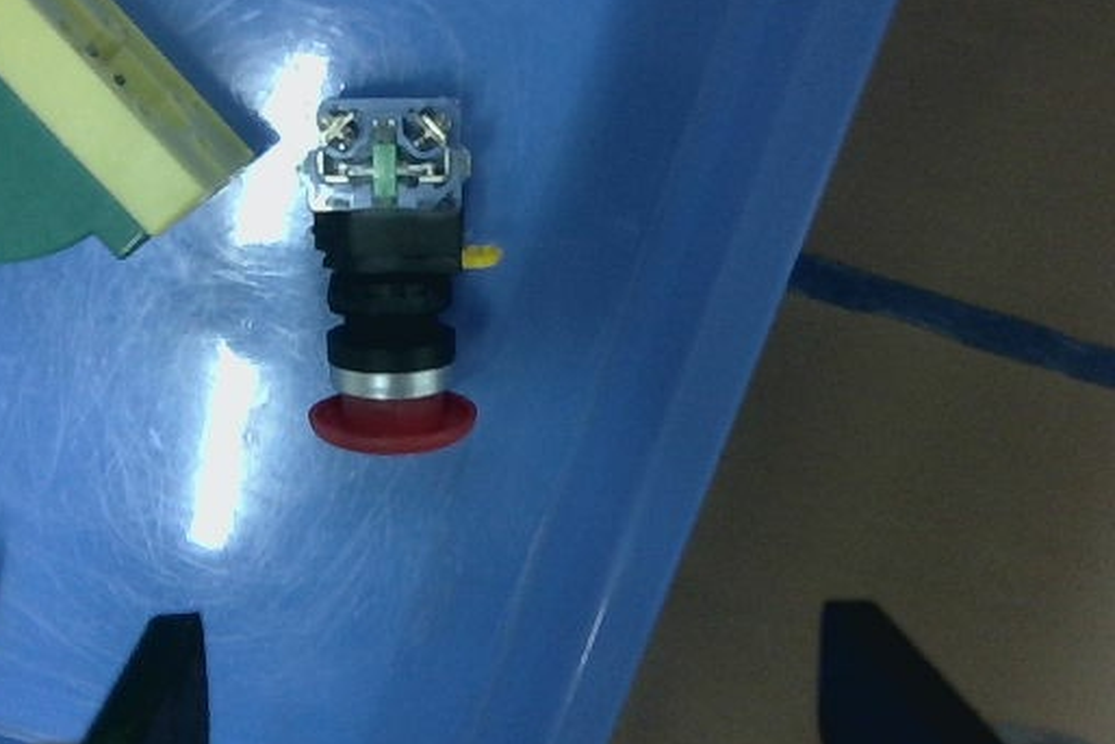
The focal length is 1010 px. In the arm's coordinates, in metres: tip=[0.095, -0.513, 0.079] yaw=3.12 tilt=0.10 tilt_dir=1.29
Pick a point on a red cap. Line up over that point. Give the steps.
Red cap: pixel (361, 426)
Where the gripper would land: (488, 422)
Offset right in the picture ≈ -0.029 m
Offset up in the picture ≈ 0.010 m
Picture right, in the arm's axes = (cos(yaw), sin(yaw)) = (cos(3.12), sin(3.12)) = (-1.000, 0.022)
Picture up, in the arm's axes = (-sin(yaw), cos(yaw)) = (-0.022, -1.000)
Move = offset right · picture right + offset up · picture up = -0.029 · (-1.000, 0.022) + 0.010 · (-0.022, -1.000) = (0.029, -0.011) m
Goal = tip + move = (0.095, -0.513) + (0.029, -0.011) = (0.124, -0.524) m
Length of the move = √(0.029² + (-0.011)²) = 0.031 m
Lined up already (within 0.02 m)? 0.031 ≥ 0.02, so no
